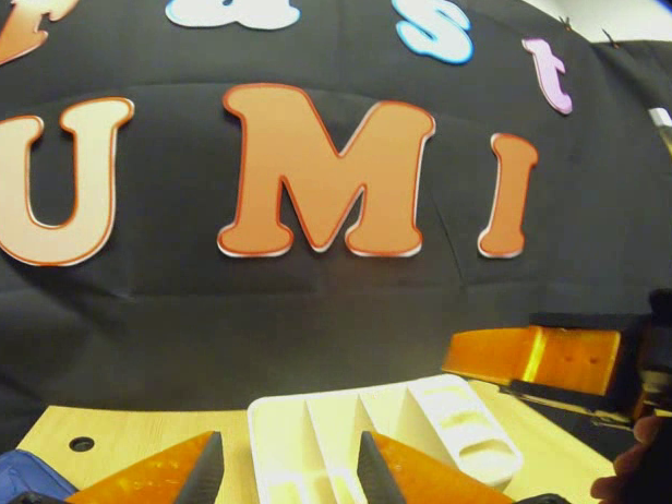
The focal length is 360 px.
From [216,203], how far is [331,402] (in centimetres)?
39.4

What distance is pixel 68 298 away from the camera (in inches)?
19.32

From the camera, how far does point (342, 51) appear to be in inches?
21.30

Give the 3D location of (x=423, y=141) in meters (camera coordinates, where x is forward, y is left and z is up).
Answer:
(0.602, -0.166, 0.232)

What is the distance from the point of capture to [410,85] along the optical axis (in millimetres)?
584

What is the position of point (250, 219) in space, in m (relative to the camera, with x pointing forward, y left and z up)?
(0.544, 0.135, 0.060)

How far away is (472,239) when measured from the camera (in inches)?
27.55

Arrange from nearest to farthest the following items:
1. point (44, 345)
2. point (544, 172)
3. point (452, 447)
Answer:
1. point (452, 447)
2. point (44, 345)
3. point (544, 172)

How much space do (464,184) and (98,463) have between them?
937 mm

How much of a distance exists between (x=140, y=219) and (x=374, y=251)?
1.330 ft

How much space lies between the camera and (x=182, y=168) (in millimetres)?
498

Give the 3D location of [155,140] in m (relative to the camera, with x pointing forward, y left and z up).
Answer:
(0.474, 0.274, 0.211)

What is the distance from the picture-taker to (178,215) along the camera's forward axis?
51.2 centimetres

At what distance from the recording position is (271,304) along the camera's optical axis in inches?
23.73

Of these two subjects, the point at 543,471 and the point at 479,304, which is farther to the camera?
the point at 479,304

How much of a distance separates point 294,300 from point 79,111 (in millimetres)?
540

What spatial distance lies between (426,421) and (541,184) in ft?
2.204

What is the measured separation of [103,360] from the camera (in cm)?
54.9

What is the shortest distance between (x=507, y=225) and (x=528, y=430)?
519 millimetres

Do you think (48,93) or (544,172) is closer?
(48,93)

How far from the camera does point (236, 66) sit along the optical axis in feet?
1.604

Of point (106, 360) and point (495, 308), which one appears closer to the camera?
point (106, 360)

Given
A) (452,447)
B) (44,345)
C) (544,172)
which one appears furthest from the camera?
(544,172)
